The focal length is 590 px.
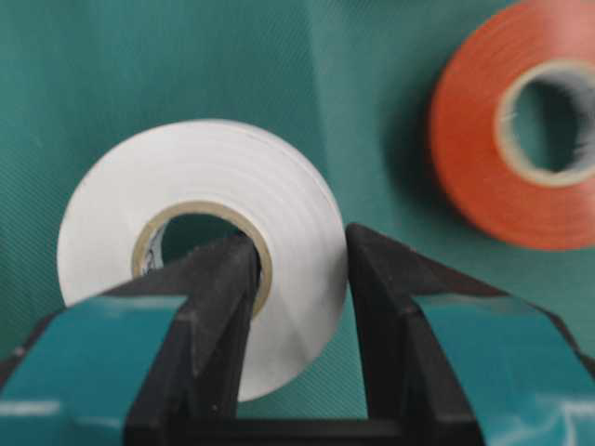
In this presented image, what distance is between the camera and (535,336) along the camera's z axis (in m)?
0.08

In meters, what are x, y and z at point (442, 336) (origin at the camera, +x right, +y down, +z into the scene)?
(0.021, 0.016, 0.080)

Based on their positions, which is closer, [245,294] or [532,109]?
[245,294]

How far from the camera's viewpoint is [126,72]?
0.20 metres

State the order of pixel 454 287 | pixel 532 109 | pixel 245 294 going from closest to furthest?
1. pixel 454 287
2. pixel 245 294
3. pixel 532 109

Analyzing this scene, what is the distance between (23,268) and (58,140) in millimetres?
44

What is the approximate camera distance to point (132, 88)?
0.639 feet

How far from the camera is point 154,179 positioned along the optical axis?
13.0 cm

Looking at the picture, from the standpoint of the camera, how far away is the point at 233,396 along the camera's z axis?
0.13 metres

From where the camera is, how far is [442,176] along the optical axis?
0.576 feet

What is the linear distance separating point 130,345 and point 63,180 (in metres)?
0.13

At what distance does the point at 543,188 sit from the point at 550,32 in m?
0.05

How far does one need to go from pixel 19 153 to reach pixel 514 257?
0.17 metres

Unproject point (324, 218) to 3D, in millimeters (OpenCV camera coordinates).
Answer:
(8, 0, 134)

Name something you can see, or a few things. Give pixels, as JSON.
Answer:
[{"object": "white roll", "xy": [301, 237]}]

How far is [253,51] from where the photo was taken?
0.637 feet

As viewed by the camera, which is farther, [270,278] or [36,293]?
[36,293]

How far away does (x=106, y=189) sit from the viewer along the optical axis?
130mm
